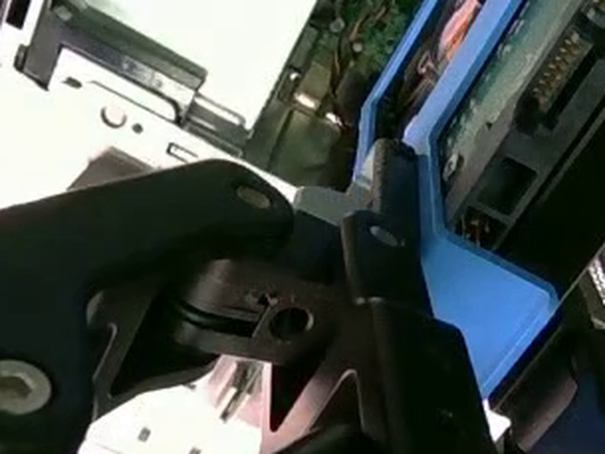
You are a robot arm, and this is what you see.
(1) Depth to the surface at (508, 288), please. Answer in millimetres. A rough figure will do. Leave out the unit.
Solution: 129
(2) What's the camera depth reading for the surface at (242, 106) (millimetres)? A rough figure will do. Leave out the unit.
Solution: 297
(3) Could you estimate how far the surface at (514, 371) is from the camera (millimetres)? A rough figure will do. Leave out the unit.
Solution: 133
